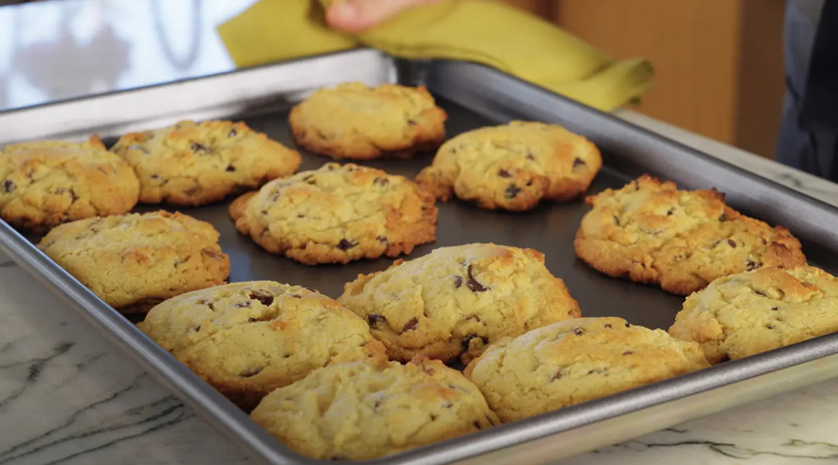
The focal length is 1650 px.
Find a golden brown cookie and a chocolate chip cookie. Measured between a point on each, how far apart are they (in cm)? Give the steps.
Golden brown cookie: pixel (258, 336), depth ≈ 59.4 cm
Chocolate chip cookie: pixel (577, 364), depth ≈ 56.3 cm
Gap in the image plane ≈ 11.2 cm
Depth gap = 59.4 - 56.3 = 3.1 cm
Straight-line distance = √(gap in the image plane² + depth gap²) = √(11.2² + 3.1²) = 11.6 cm
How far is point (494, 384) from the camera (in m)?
0.570
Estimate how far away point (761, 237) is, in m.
0.693
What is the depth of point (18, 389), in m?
0.601
